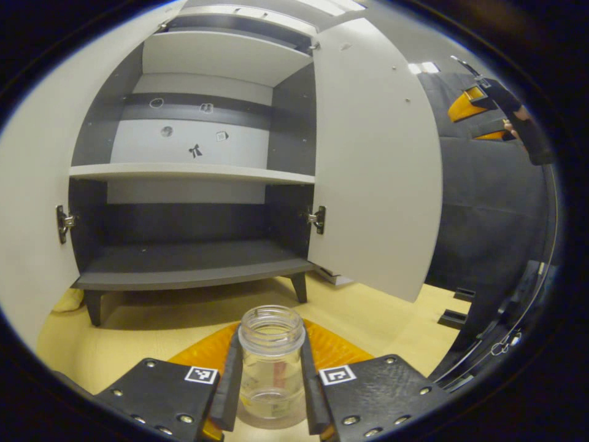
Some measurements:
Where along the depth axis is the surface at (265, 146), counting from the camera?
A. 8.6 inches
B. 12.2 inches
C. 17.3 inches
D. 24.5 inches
D
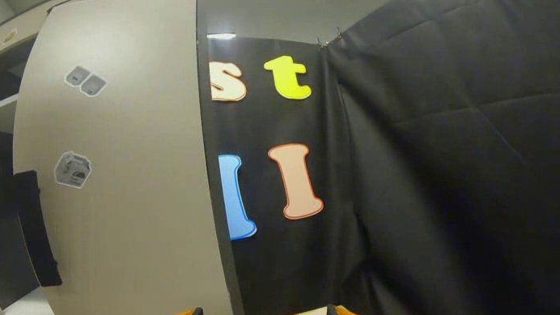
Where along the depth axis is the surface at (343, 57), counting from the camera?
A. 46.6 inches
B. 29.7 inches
A
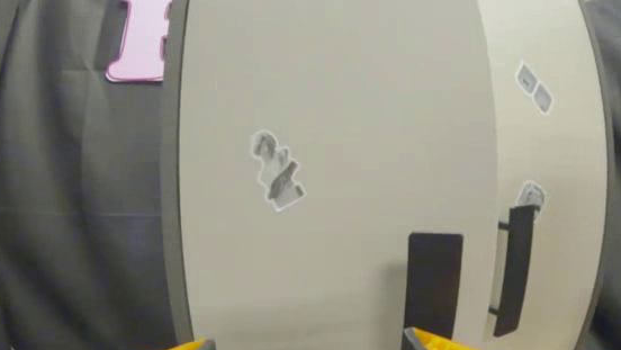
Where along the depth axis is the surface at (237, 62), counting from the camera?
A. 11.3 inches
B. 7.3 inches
A
